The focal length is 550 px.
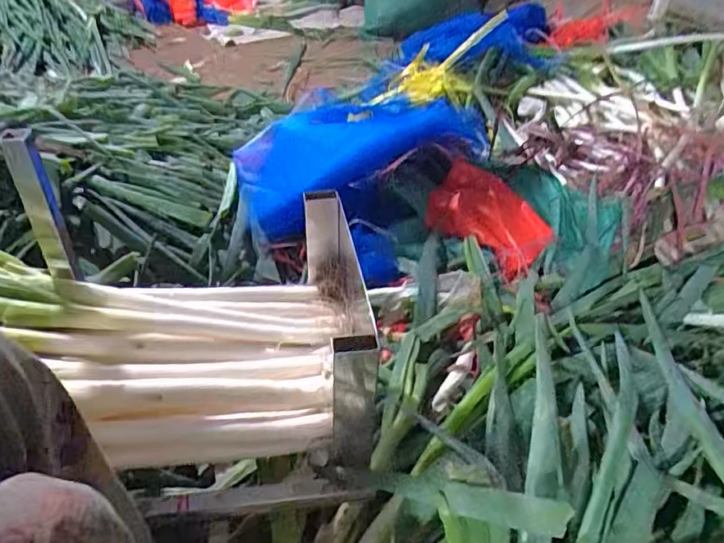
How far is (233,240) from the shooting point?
3.346ft

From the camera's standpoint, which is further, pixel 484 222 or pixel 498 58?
pixel 498 58

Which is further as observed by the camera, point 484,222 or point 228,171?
point 228,171

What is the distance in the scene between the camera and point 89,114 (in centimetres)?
118.2

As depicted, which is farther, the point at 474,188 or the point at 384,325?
the point at 474,188

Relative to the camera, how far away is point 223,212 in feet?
3.44

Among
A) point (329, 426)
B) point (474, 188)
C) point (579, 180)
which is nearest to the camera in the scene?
point (329, 426)

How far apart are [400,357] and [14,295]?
496 mm

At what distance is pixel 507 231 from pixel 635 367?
1.056ft

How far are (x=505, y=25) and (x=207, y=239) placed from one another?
3.126ft

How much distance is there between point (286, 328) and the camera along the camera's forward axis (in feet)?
2.11

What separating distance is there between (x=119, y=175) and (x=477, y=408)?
0.79 meters

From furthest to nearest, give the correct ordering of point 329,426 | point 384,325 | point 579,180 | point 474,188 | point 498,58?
1. point 498,58
2. point 579,180
3. point 474,188
4. point 384,325
5. point 329,426

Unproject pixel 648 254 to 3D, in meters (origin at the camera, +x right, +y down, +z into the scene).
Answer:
(0.509, -0.030, 0.979)

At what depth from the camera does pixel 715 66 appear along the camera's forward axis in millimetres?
1231

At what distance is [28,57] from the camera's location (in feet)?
5.75

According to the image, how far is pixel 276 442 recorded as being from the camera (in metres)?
0.54

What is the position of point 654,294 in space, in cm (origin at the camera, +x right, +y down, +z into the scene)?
(46.5, 3.7, 87.6)

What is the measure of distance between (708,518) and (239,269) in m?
0.78

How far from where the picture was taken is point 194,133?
1311mm

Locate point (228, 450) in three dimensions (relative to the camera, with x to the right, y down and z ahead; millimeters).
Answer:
(-130, 175, 538)

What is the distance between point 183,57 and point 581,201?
1468 millimetres

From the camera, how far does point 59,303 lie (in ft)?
1.92
